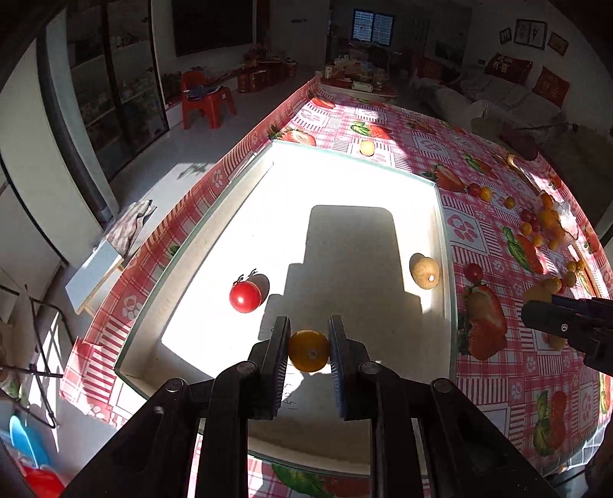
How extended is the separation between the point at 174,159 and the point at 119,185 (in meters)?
0.432

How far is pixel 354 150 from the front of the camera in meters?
0.340

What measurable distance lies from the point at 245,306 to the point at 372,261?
0.384 feet

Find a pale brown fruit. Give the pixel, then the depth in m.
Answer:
(424, 271), 0.183 m

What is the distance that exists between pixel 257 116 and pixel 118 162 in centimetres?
124.9

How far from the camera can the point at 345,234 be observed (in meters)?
0.223

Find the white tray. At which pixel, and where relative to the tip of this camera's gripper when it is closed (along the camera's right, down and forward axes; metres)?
(443, 246), offset (0.126, -0.050, 0.065)

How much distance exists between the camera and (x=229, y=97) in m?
1.633

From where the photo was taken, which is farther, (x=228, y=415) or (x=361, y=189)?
(x=361, y=189)

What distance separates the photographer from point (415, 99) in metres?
2.450

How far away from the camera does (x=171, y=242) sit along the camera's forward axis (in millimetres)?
177

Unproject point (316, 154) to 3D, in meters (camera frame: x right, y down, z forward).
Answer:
(0.009, -0.127, 0.262)

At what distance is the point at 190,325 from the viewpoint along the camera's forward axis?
6.21 inches

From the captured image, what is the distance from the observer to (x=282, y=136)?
33.2cm

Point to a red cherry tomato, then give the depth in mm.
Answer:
(245, 296), 156 mm

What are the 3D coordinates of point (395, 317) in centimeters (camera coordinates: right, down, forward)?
(6.9, 4.4, 17.5)

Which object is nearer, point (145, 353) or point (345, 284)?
point (145, 353)

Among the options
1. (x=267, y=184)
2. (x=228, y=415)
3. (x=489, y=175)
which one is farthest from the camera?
(x=489, y=175)

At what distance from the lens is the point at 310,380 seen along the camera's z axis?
14.4cm

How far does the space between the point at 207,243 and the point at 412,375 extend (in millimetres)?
197
